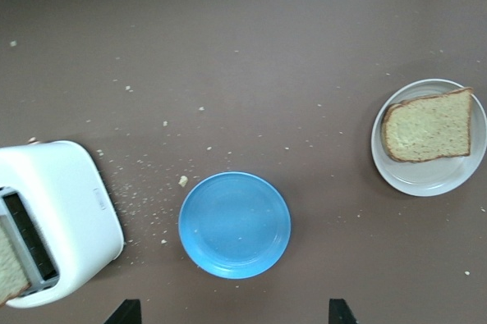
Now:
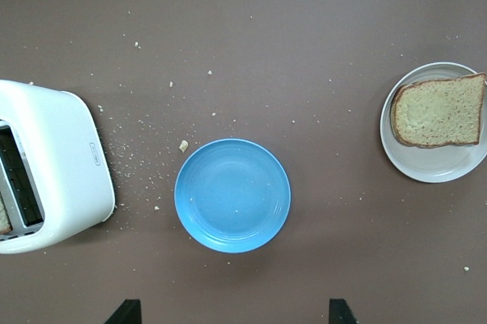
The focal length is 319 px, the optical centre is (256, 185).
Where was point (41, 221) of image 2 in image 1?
[57, 274]
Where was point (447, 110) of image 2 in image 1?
[436, 125]
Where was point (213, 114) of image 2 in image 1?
[209, 148]
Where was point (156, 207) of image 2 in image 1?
[163, 241]
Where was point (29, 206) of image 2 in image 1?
[44, 260]
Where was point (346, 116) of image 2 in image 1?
[337, 138]
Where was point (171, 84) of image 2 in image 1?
[165, 123]
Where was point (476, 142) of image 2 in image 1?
[468, 153]
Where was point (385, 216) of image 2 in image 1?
[384, 231]
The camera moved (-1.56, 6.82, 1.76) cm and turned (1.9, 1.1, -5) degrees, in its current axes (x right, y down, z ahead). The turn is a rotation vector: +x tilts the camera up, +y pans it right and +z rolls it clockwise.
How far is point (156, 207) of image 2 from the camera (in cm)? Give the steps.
Match in image 1: (163, 241)
Lens distortion: small
With the camera's turn undone = (163, 241) rotated by (-1.9, -1.1, 5) degrees = (151, 244)
Shift in y = 244 − 207 = 37 px
Pixels from centre = 244 − 185 = 59 px
Depth = (focal length × move down − pixels from centre × move ahead) ÷ shift = (319 × 6.82 − 59 × 1.76) ÷ 37 = (2175.58 − 103.84) ÷ 37 = 2071.74 ÷ 37 = 56.0 cm
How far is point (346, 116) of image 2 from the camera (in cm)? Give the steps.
Match in image 1: (337, 138)
Lens distortion: small
With the camera's turn undone = (337, 138) rotated by (-1.9, -1.1, 5) degrees = (334, 156)
Shift in y = 156 − 116 = 40 px
Pixels from centre = 156 − 185 = -29 px
Depth = (focal length × move down − pixels from centre × move ahead) ÷ shift = (319 × 6.82 − (-29) × 1.76) ÷ 40 = (2175.58 − (-51.04)) ÷ 40 = 2226.62 ÷ 40 = 55.7 cm
